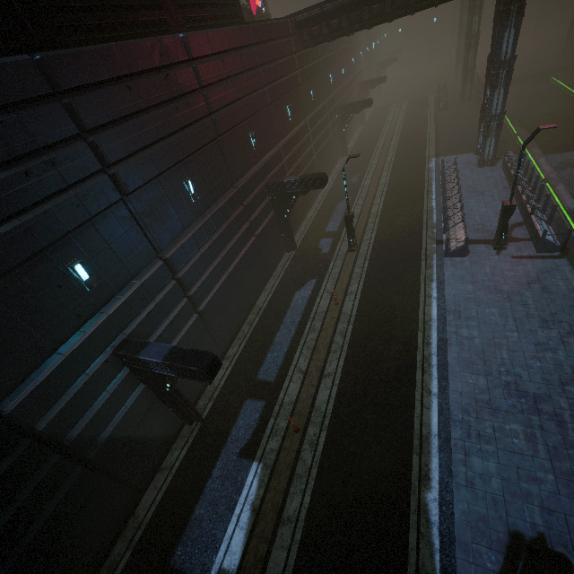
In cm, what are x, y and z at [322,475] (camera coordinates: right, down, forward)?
(114, 605, 920)

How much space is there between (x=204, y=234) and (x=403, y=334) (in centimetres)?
962

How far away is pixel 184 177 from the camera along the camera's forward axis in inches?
452

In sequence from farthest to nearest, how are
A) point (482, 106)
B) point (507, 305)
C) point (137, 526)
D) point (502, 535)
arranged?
1. point (482, 106)
2. point (507, 305)
3. point (137, 526)
4. point (502, 535)

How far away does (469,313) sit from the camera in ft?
40.6

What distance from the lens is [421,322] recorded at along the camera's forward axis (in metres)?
12.7

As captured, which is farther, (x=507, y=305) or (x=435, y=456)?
(x=507, y=305)

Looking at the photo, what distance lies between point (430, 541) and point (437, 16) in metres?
82.6

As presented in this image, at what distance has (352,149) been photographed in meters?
32.9

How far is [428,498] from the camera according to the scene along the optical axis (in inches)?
320

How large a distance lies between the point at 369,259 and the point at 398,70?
230 feet

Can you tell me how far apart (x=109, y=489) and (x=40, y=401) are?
4122 millimetres

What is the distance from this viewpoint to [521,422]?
29.2 ft

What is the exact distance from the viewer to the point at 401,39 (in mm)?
60969

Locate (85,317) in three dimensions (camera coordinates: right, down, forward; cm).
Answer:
(-582, 87, 829)

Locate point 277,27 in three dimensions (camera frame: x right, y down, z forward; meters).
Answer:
(-0.57, -15.82, 17.48)

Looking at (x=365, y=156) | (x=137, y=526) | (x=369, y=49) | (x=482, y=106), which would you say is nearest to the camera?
(x=137, y=526)

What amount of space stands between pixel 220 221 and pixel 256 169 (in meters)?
4.62

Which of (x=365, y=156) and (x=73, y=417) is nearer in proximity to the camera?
(x=73, y=417)

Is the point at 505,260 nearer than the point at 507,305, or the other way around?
the point at 507,305

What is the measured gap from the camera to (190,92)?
37.4 ft

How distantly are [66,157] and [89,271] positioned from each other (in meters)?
3.03

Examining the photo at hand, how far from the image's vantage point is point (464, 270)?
14336 mm
